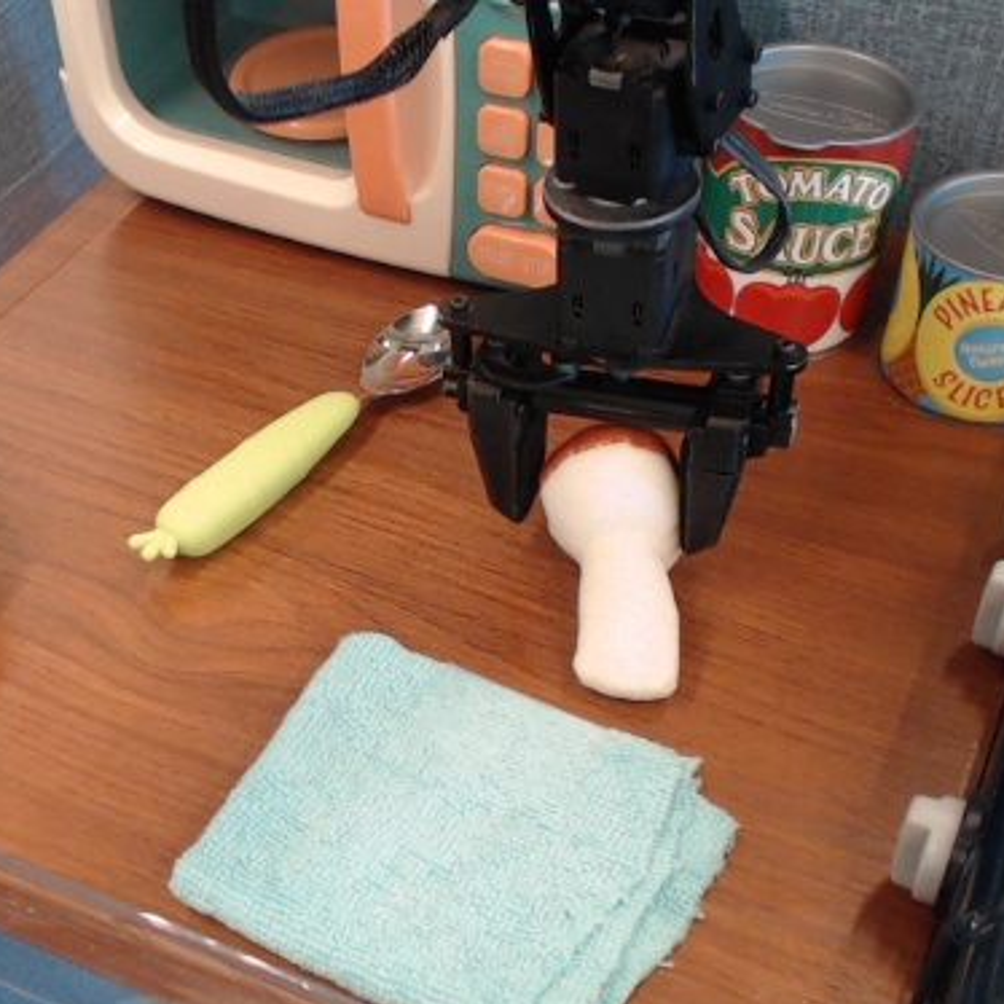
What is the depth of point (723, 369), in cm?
43.3
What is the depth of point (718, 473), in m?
0.45
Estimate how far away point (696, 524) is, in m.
0.47
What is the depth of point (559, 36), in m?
0.40
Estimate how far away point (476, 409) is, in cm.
46.4
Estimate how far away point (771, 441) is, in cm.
44.9
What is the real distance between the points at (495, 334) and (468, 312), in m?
0.01
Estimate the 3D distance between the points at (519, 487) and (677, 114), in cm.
12.7
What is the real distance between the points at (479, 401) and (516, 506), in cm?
3.9
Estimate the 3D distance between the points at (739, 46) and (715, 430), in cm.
9.9
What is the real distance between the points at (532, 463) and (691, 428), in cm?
5.7
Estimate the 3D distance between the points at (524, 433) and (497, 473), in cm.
1.4
